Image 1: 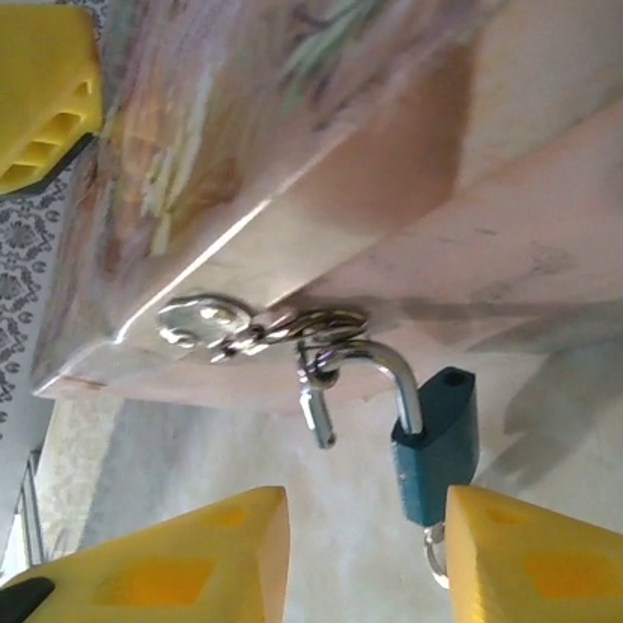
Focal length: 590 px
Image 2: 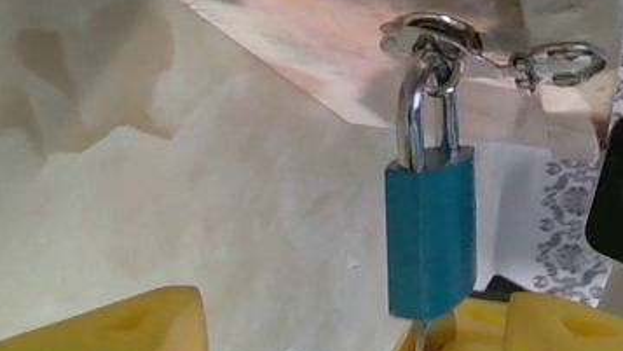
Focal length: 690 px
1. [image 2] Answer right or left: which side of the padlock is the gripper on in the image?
left
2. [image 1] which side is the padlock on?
right
